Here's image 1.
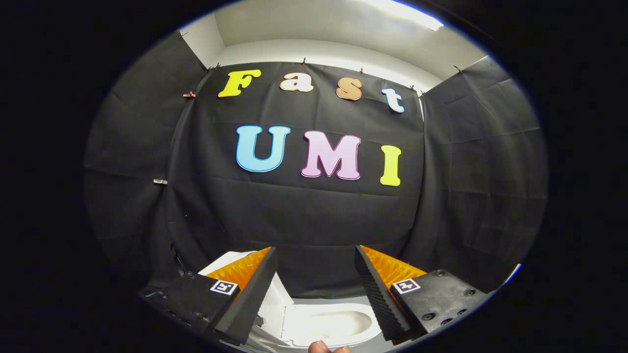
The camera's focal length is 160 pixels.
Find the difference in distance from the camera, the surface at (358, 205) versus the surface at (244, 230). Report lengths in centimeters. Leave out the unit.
14.3
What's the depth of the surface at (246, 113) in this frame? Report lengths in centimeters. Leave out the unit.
85.5
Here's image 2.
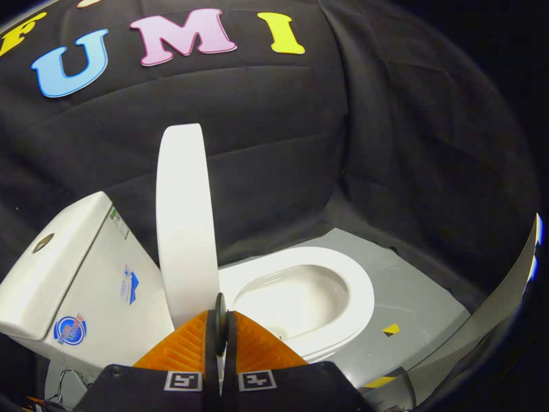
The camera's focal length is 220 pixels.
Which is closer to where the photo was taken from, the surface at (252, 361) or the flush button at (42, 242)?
surface at (252, 361)
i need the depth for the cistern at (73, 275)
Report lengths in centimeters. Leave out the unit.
17.9
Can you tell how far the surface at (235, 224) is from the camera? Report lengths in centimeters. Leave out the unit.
101.6
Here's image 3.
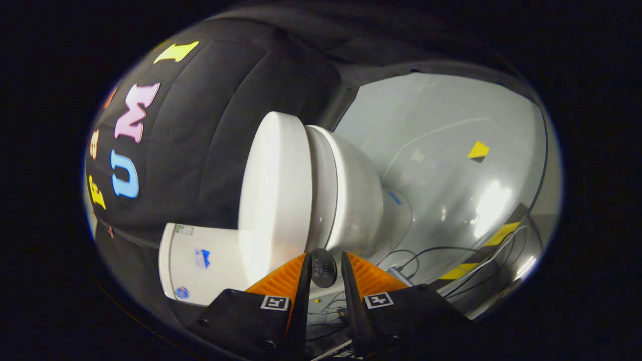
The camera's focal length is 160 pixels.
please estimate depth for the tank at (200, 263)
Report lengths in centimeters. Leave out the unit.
31.6
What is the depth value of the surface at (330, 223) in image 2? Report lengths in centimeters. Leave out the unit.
136.0
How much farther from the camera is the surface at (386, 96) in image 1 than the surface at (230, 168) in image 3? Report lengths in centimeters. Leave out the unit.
30.3
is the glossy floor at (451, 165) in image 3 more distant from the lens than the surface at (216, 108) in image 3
no
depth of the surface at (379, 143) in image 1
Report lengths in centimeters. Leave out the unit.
104.2
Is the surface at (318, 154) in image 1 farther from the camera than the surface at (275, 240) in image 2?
no
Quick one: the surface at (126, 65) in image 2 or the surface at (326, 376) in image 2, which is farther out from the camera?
surface at (126, 65) in image 2
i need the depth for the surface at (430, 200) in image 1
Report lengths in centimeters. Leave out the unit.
101.7
